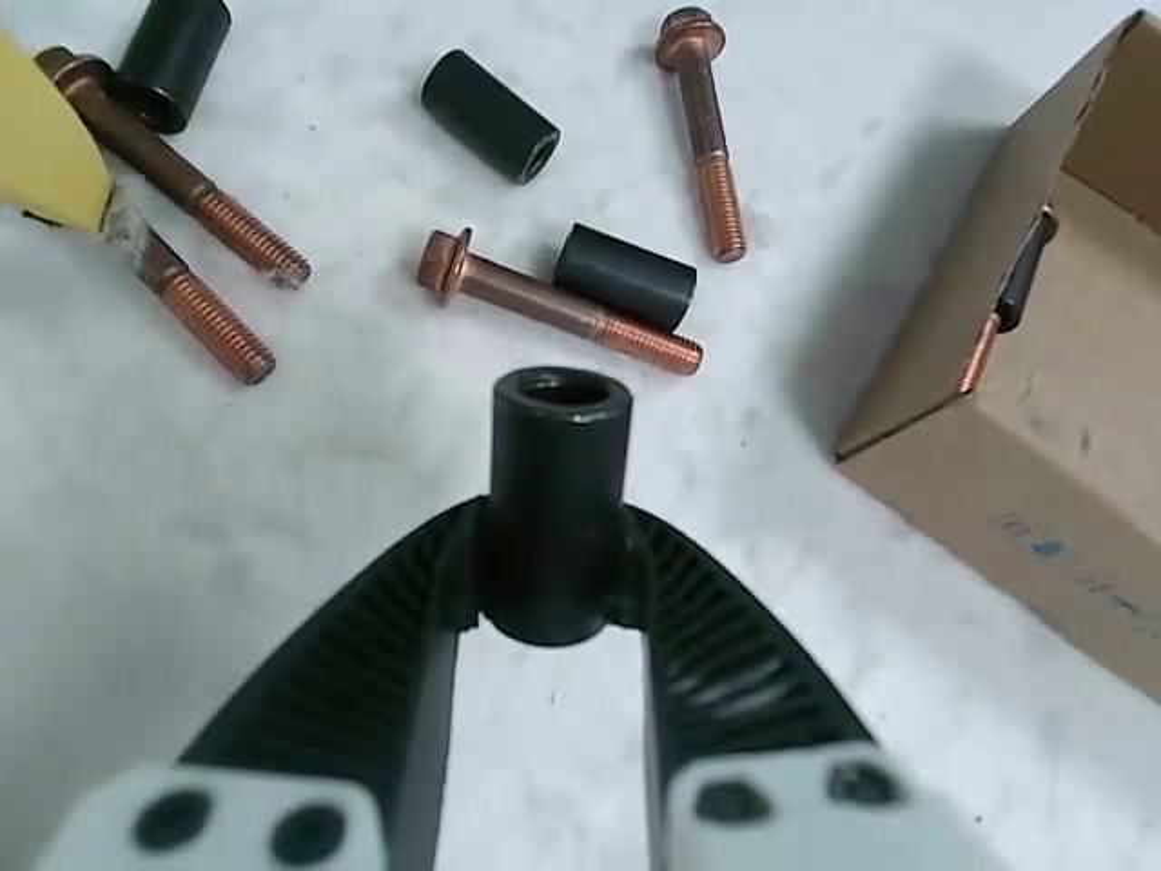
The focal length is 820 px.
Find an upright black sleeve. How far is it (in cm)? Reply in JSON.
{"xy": [556, 489], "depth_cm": 11.3}
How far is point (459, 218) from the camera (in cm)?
21.1
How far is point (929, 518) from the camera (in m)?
0.201
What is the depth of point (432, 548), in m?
0.118
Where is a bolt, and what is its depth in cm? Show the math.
Position in the image: (552, 307)
Edges: (421, 256), (686, 338)
Span in pixels = √((686 - 421)² + (338 - 256)²) = 277 px
Physical span ≈ 6.7 cm
Distance = focal length × physical span / span in pixels = 820 × 6.7 / 277 = 19.8 cm
